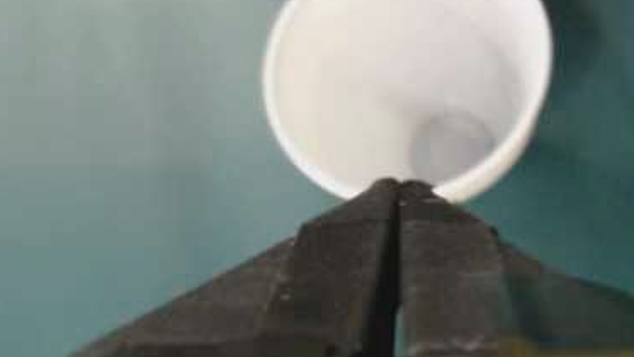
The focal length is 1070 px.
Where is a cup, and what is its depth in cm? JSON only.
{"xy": [408, 53], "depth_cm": 33.6}
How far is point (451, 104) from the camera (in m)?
0.35
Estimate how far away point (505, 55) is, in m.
0.32
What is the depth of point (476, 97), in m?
0.35
